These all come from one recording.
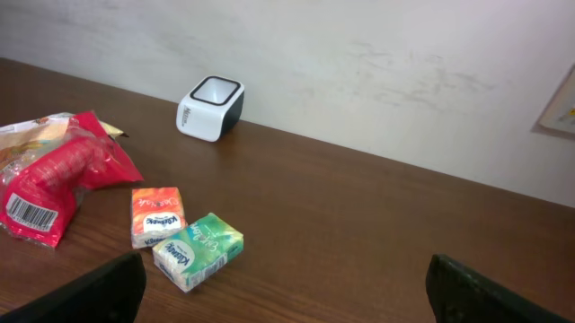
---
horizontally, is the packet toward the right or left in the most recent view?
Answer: left
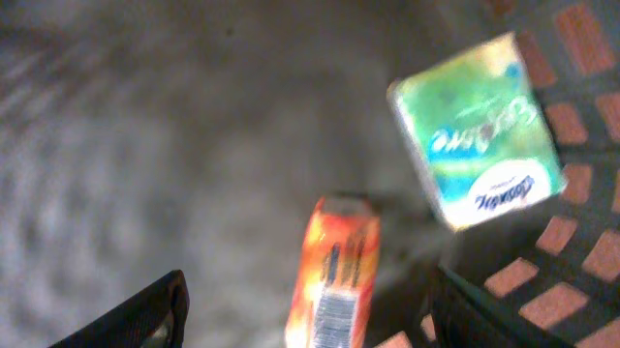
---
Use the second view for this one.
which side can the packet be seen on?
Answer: right
